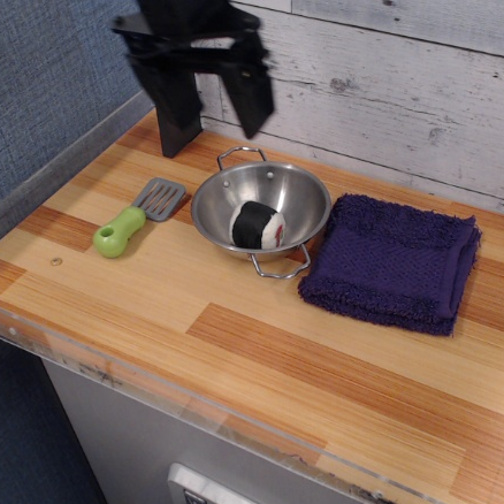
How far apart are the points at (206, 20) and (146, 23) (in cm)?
3.3
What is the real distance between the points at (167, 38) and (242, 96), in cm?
5.0
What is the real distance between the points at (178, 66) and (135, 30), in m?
0.03
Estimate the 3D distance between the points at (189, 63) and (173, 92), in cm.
3.3
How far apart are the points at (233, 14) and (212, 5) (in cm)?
1.7
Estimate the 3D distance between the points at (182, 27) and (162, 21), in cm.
1.2
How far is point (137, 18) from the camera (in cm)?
40.3
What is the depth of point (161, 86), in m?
0.42
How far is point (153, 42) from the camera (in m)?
0.41
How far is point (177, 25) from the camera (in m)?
0.37
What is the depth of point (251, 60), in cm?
37.2
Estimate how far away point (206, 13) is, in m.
0.38
